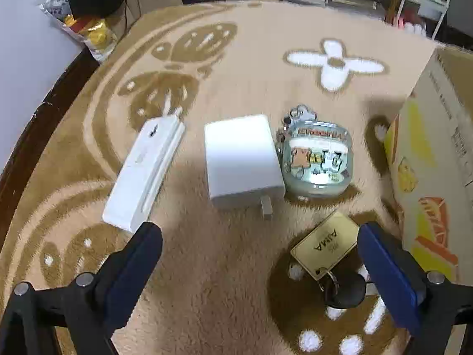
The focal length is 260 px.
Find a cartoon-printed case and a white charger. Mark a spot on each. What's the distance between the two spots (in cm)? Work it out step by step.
Cartoon-printed case: at (317, 161), depth ≈ 18.2 cm
White charger: at (241, 166), depth ≈ 18.1 cm
Offset in the image plane ≈ 5.4 cm
Depth offset = 18.2 − 18.1 = 0.1 cm
Straight-line distance = √(offset in the image plane² + depth offset²) = √(5.4² + 0.1²) = 5.4 cm
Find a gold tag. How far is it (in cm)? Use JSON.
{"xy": [325, 244], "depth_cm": 17.2}
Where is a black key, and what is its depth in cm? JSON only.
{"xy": [344, 292], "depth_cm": 14.6}
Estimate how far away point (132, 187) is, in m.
0.19
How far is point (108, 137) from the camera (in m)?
0.24
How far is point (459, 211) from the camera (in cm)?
10.7
